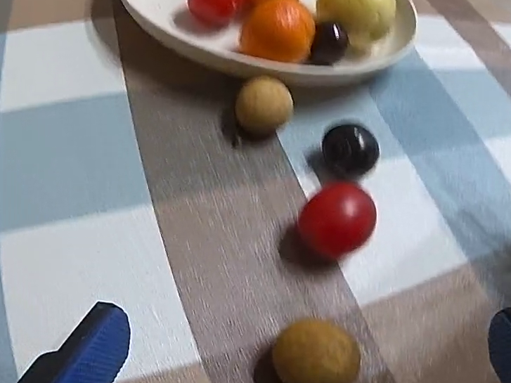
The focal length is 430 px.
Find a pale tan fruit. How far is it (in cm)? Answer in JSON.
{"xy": [263, 102], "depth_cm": 20.9}
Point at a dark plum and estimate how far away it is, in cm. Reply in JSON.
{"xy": [351, 148], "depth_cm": 21.3}
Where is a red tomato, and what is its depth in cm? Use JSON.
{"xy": [337, 218], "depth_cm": 17.8}
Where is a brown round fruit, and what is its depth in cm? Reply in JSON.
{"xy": [315, 359], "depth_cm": 14.1}
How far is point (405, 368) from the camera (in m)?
0.177
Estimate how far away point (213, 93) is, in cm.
23.4
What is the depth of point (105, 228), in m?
0.172
